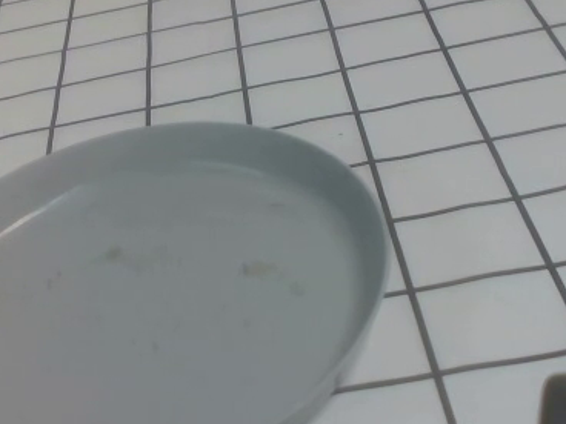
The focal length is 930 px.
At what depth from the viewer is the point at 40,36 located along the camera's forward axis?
55.2 cm

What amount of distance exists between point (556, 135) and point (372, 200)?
0.304ft

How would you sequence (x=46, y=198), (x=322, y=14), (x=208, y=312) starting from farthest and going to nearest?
(x=322, y=14), (x=46, y=198), (x=208, y=312)

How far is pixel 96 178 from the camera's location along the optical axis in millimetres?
404

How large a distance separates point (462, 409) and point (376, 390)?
0.091 ft

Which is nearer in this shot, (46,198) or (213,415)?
(213,415)

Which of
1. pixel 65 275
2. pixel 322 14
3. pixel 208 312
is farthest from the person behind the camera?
pixel 322 14

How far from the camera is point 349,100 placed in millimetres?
438

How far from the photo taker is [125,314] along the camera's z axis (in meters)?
0.341

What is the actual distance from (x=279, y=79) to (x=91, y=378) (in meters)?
0.202

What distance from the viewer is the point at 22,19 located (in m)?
0.574

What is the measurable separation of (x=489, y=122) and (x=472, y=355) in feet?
0.445

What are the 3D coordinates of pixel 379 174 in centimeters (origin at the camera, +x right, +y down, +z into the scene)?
(4.0, -1.5, 38.8)

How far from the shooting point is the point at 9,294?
0.361 metres

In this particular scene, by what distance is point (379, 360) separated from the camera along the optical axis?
306 millimetres

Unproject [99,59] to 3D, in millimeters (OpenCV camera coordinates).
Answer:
(-101, -83, 515)

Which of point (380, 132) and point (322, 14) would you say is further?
point (322, 14)

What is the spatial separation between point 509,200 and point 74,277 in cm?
17.0

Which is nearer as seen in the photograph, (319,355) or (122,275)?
(319,355)

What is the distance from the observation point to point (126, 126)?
1.489ft

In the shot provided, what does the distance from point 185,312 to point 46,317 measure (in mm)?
55

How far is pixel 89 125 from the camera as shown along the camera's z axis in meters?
0.460

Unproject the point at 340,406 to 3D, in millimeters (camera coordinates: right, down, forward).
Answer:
(18, 62, 293)
